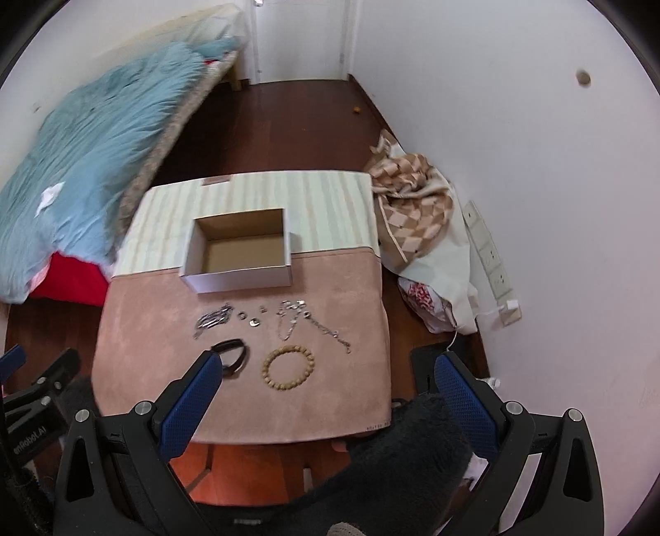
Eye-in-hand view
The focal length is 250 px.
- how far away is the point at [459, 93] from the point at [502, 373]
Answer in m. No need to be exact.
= 1.0
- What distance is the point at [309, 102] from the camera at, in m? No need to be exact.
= 1.6
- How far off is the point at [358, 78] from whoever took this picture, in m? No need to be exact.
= 1.7
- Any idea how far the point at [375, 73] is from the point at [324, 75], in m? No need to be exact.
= 0.8
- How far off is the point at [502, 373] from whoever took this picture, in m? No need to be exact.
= 0.7
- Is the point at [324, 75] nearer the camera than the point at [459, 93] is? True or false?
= false
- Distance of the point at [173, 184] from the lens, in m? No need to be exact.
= 0.5
